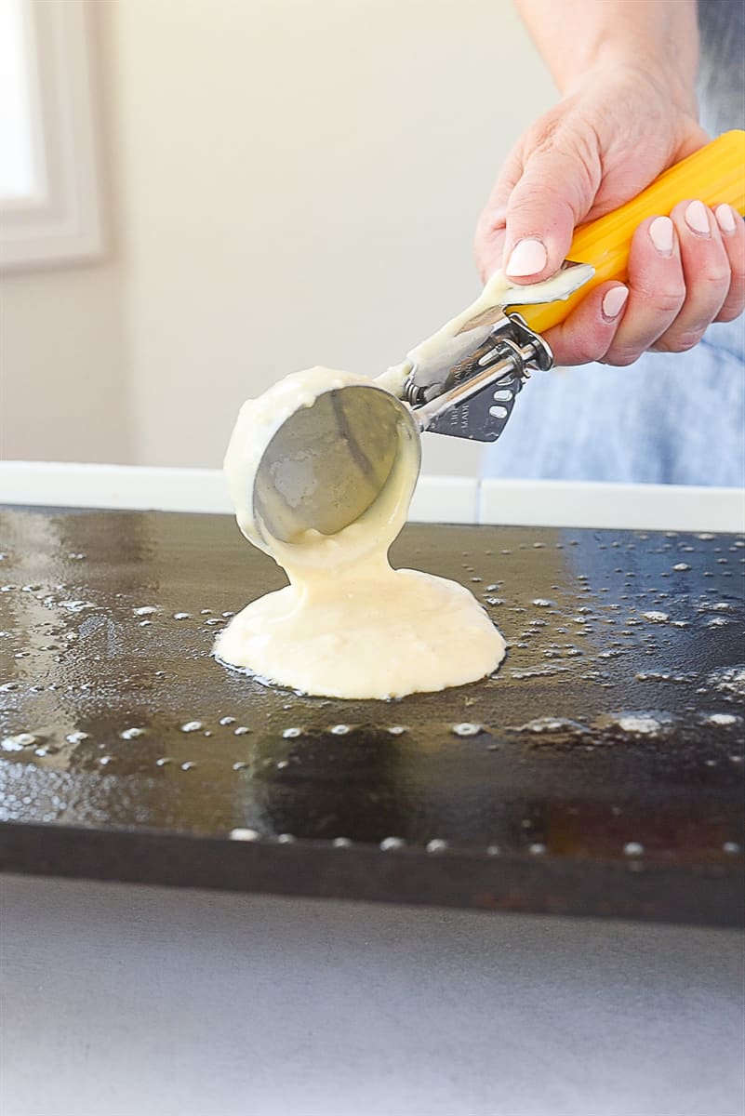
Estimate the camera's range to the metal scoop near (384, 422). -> 65.8 cm.
